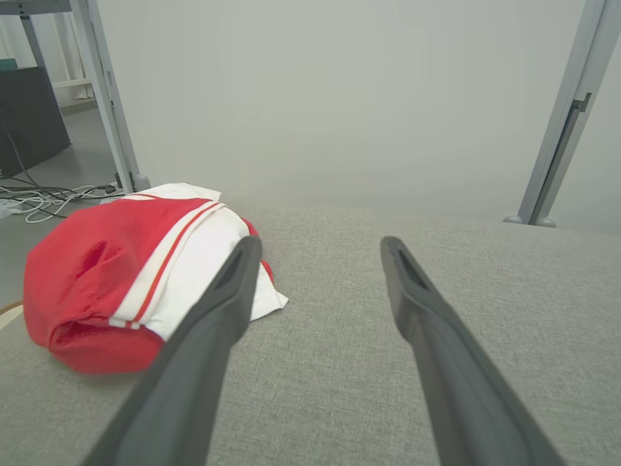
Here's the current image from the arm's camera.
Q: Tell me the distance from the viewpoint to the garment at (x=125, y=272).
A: Roughly 21.2 centimetres from the viewpoint.
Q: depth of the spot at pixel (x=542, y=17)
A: Maybe 49.4 centimetres.
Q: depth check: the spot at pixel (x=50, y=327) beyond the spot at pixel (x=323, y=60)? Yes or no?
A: No
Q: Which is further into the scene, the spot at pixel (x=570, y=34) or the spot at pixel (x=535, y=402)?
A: The spot at pixel (x=570, y=34) is further.
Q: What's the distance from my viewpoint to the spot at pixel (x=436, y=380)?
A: Depth: 6.4 centimetres.
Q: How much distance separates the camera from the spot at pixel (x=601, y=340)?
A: Roughly 22.5 centimetres from the viewpoint.
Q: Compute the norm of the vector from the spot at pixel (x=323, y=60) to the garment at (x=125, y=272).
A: They're about 58.4 centimetres apart.
